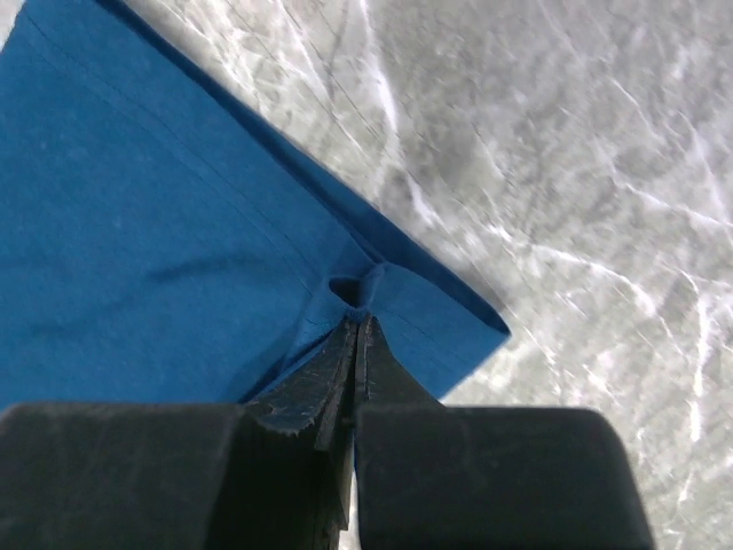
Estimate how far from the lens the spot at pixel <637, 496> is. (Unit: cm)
roughly 3.1 cm

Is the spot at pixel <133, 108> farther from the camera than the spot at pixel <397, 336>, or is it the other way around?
the spot at pixel <397, 336>

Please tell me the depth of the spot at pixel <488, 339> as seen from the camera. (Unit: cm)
roughly 19.0 cm

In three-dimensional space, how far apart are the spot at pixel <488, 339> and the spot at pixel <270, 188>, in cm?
roughly 10.7 cm

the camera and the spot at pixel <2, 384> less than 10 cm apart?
no

